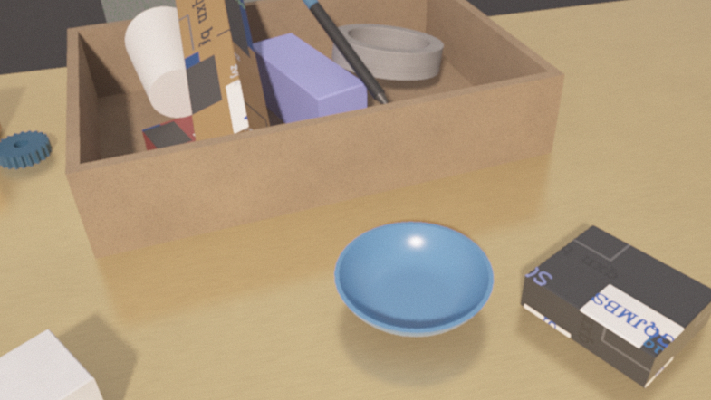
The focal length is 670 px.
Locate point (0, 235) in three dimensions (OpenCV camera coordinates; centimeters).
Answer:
(-27.1, 2.7, 51.2)

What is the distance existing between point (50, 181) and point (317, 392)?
32.3 cm

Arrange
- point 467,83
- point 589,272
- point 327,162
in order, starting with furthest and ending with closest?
point 467,83, point 327,162, point 589,272

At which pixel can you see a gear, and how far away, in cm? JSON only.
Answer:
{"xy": [23, 149], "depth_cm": 58.6}

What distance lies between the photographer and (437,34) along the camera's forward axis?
727mm

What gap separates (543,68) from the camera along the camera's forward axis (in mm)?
543

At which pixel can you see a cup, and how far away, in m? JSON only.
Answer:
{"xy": [159, 60], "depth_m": 0.560}

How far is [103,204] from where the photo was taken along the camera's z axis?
464 mm

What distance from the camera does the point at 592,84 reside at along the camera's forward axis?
0.674m

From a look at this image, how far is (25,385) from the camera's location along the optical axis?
0.345 metres

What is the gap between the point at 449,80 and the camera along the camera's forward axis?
2.248ft

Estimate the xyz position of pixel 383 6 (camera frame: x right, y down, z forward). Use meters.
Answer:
(0.031, -0.210, 0.723)

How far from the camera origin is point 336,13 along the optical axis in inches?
27.92

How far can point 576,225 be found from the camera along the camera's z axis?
0.499 m

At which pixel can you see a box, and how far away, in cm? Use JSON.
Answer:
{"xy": [218, 53], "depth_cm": 53.1}

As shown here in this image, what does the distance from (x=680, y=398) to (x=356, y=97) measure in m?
0.330

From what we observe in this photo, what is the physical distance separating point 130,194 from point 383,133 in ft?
0.618

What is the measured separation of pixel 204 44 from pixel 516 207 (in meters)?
0.282

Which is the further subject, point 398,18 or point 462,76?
point 398,18
